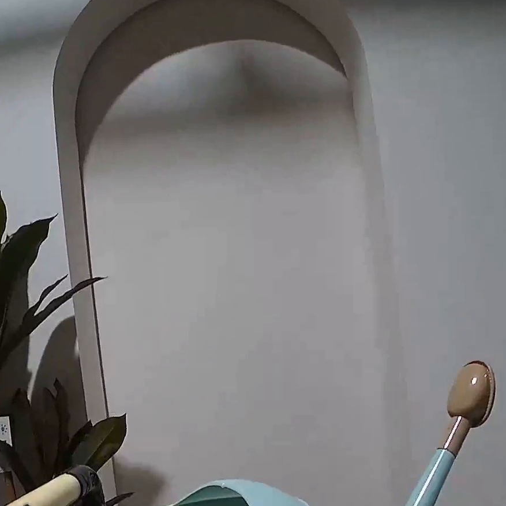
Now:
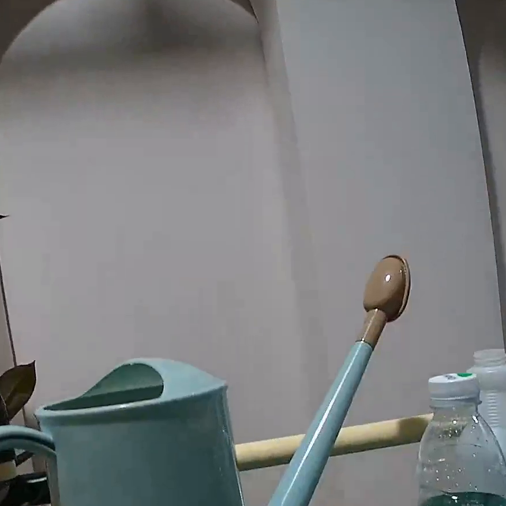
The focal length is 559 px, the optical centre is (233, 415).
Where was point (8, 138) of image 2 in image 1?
[108, 196]
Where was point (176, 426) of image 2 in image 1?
out of view
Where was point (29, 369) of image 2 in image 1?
[120, 421]
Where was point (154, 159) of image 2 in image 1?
[246, 218]
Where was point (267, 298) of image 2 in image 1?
[352, 354]
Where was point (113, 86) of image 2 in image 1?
[208, 147]
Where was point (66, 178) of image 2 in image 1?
[161, 236]
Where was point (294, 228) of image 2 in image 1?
[382, 285]
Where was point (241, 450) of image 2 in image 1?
out of view
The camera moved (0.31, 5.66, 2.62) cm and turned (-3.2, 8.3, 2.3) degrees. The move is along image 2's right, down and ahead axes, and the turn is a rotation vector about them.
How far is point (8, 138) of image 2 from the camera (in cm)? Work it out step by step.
Match in image 1: (108, 196)
Lens distortion: too large to triangulate
Estimated depth ≈ 143.1 cm
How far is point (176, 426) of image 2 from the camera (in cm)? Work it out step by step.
Match in image 1: out of view, so can't triangulate
Estimated depth ≈ 28.6 cm
